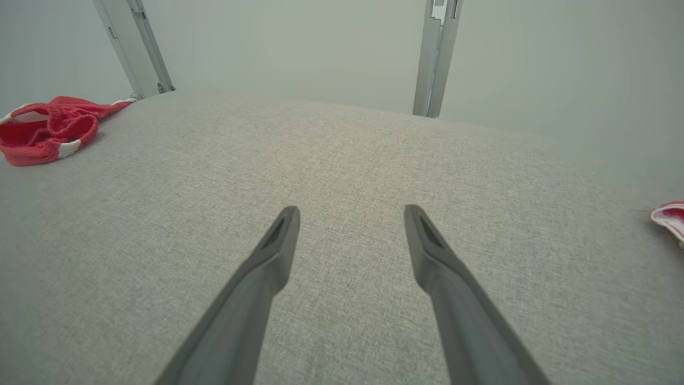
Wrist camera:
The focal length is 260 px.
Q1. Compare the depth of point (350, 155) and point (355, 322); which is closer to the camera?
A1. point (355, 322)

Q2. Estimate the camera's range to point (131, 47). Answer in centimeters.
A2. 84.3

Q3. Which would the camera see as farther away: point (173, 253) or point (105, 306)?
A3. point (173, 253)

